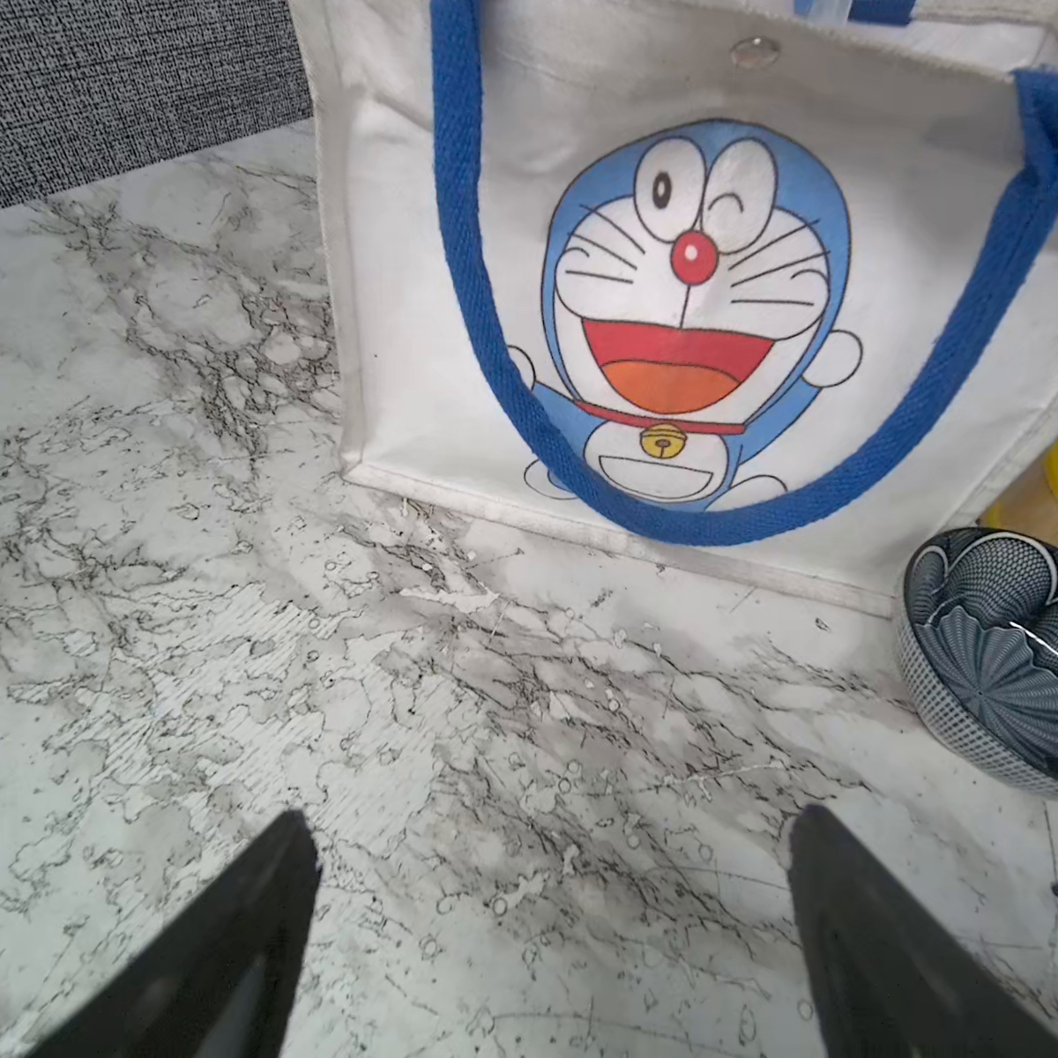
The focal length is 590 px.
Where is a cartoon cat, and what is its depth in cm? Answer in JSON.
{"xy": [699, 233], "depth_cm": 20.4}
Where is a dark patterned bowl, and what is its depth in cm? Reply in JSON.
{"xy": [1052, 681], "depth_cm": 27.6}
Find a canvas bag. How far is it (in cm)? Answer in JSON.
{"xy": [746, 266], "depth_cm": 21.0}
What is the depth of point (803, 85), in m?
0.158
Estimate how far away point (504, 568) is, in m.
0.310
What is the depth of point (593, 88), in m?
0.168
